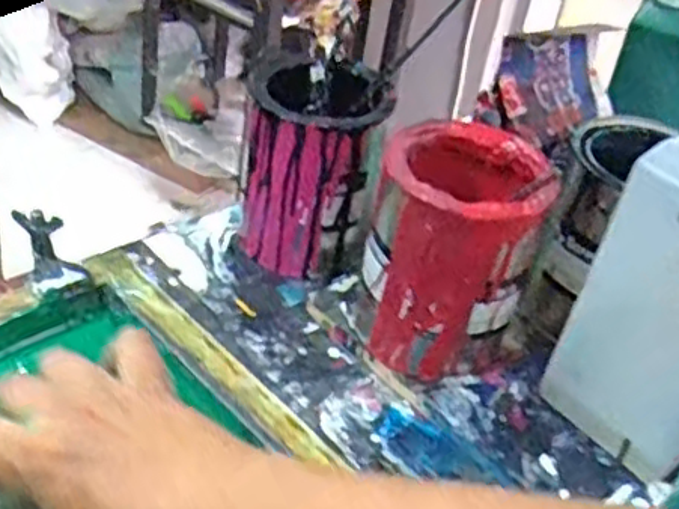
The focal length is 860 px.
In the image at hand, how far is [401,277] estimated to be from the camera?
0.554 meters

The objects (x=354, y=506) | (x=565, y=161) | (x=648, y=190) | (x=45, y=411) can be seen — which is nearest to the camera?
(x=354, y=506)

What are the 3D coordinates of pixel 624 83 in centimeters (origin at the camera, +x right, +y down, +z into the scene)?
(21.6, -13.0, 66.5)

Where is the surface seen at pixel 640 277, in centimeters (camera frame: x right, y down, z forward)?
(17.3, 1.3, 50.5)

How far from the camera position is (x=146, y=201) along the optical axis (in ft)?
7.373

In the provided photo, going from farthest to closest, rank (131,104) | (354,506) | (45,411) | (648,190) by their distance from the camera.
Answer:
(131,104)
(648,190)
(45,411)
(354,506)

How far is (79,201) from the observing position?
2309 mm

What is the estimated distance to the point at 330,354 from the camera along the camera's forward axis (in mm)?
621

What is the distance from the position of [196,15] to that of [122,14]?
0.361m

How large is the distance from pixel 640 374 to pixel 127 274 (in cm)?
33.8

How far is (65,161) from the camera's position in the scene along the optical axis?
233.8 centimetres

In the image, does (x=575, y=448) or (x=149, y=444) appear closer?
(x=149, y=444)

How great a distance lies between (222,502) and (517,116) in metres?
0.396

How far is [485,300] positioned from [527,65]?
193 millimetres

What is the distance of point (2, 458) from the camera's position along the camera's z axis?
0.340m

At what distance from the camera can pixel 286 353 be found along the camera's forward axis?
618 mm

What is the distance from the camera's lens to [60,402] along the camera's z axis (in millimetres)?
359

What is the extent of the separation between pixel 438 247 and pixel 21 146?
2.069 m

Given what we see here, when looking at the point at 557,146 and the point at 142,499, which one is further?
the point at 557,146

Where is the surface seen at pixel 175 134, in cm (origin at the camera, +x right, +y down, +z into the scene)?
(-37.7, -27.5, 196.0)

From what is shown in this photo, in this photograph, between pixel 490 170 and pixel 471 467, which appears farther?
pixel 490 170

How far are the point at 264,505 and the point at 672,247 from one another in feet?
0.924

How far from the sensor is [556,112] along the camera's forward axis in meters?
0.640
